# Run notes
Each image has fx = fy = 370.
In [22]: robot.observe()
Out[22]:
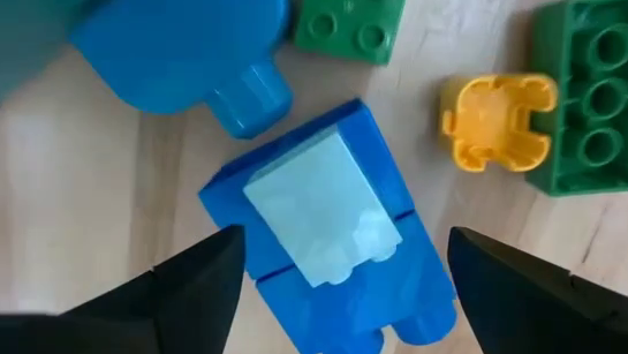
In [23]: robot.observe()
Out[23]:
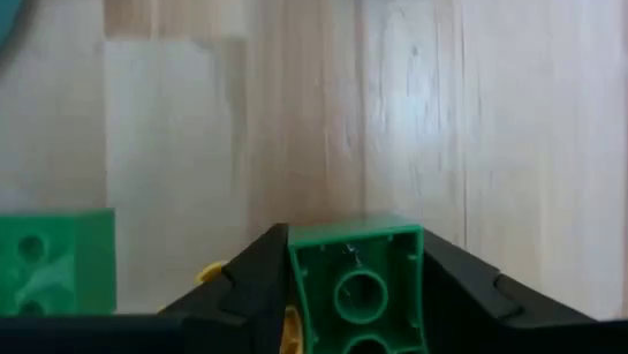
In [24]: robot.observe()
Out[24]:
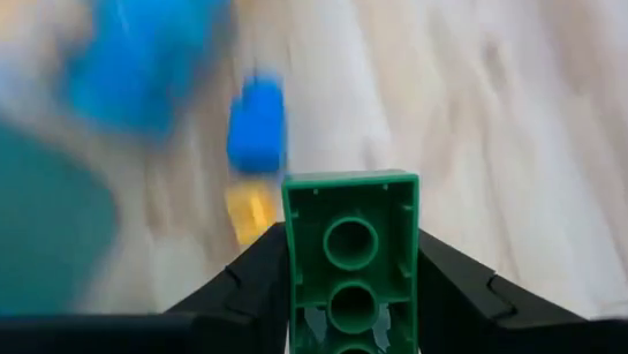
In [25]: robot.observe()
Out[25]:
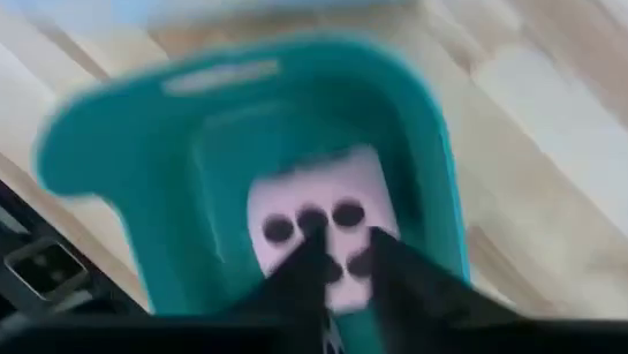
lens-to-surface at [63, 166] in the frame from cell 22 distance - 6.2 inches
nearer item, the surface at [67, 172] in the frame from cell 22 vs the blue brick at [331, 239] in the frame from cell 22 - the blue brick at [331, 239] in the frame from cell 22
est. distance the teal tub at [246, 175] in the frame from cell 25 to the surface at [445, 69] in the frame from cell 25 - 6.0 inches
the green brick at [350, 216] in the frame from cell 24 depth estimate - 3.4 inches
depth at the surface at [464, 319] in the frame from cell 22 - 6.9 inches
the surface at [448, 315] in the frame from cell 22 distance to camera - 5.5 inches
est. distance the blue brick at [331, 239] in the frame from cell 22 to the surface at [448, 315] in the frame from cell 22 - 2.3 inches
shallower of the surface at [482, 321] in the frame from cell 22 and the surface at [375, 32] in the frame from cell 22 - the surface at [482, 321] in the frame from cell 22
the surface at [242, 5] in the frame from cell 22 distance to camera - 4.3 inches
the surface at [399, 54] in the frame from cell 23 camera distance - 4.1 inches
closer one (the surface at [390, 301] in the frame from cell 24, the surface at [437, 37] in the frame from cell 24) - the surface at [390, 301] in the frame from cell 24
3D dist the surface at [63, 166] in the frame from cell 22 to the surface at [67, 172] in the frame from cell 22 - 0.1 inches
